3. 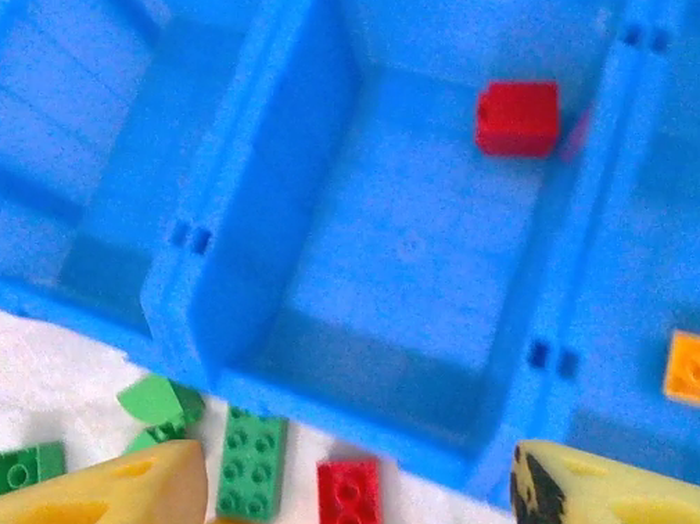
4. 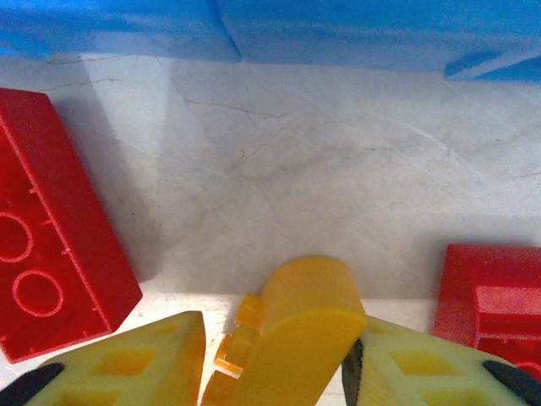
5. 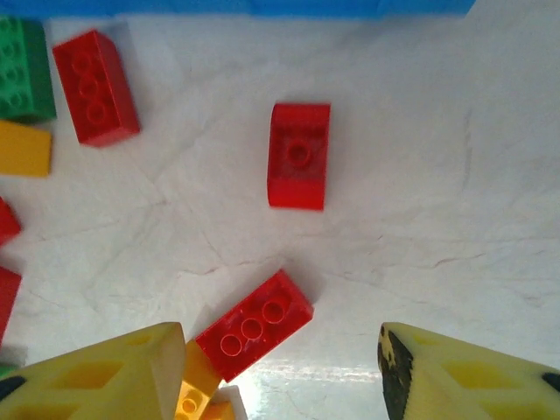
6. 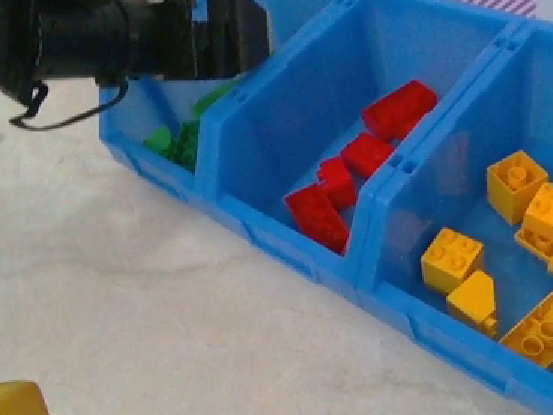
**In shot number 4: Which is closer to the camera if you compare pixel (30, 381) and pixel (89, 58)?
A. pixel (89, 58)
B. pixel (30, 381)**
B.

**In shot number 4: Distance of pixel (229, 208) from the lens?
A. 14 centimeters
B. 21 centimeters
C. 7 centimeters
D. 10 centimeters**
D.

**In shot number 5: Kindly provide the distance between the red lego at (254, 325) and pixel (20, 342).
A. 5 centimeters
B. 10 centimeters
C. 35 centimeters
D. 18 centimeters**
D.

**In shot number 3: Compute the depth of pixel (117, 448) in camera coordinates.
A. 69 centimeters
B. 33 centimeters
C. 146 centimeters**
B.

